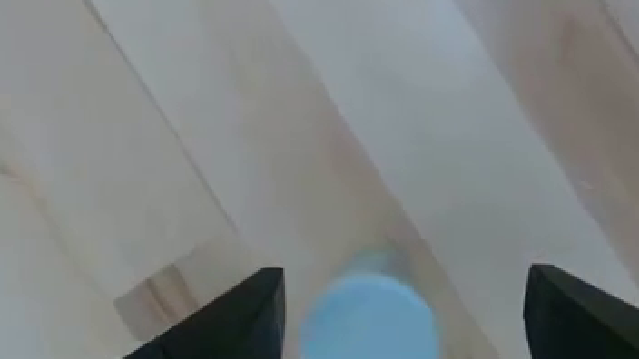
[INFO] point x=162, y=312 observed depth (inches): 7.0
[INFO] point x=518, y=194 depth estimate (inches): 6.4
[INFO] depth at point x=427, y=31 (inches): 6.5
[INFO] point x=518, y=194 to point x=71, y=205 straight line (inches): 5.2
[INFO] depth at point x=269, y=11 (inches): 6.7
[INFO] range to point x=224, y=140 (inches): 6.8
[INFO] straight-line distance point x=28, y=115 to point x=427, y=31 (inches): 4.8
